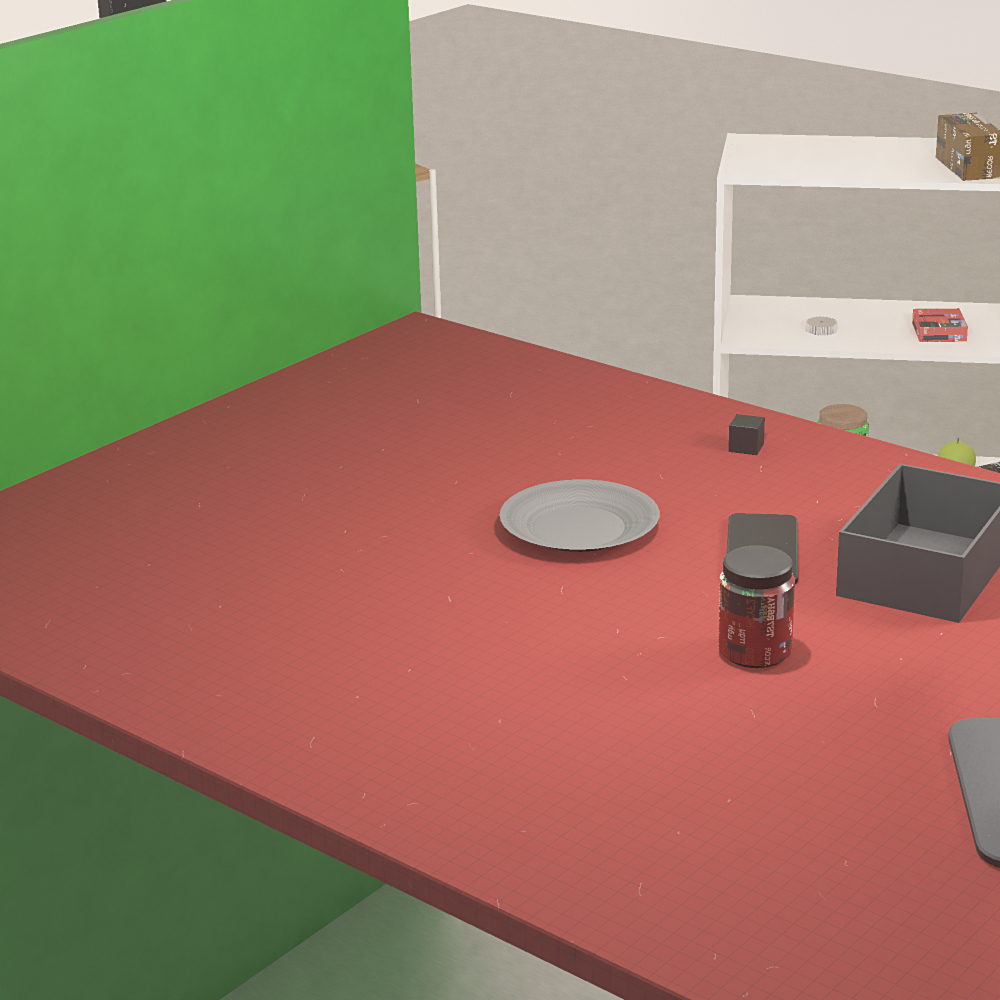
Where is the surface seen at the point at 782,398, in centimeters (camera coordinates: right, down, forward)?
(62.6, -22.5, 481.3)

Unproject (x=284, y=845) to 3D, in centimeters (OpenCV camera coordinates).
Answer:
(-29.7, 47.6, 299.3)

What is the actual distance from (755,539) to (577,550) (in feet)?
0.609

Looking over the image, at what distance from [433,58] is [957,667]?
5891mm

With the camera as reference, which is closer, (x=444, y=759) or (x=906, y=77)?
(x=444, y=759)

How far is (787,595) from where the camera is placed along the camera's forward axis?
2008 millimetres

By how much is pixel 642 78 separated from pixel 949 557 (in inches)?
214.10

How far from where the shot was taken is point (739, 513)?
2.315 meters

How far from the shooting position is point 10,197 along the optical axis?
2.334m

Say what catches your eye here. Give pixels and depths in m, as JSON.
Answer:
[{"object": "jar", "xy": [756, 606], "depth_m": 2.001}, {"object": "plate", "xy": [579, 514], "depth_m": 2.331}]

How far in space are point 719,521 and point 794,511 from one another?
8.5cm

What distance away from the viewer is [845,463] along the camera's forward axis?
2.442 meters

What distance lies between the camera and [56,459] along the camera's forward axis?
2.483 metres

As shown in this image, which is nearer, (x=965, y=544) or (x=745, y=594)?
(x=745, y=594)

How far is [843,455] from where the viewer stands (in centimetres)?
246.2

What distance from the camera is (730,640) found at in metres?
2.029

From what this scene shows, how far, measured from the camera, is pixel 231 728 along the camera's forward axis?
77.19 inches
